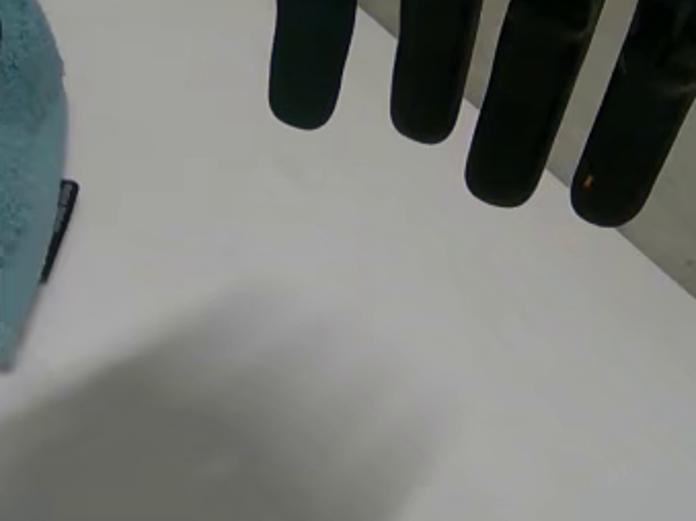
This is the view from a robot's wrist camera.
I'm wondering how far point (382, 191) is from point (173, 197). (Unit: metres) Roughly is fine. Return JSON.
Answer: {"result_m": 0.14}
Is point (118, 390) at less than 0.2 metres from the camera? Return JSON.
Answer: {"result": false}
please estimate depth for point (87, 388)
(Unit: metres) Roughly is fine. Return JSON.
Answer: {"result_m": 0.25}
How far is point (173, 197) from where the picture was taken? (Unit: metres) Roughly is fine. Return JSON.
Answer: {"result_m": 0.34}
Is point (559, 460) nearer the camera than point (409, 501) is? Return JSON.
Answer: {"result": false}
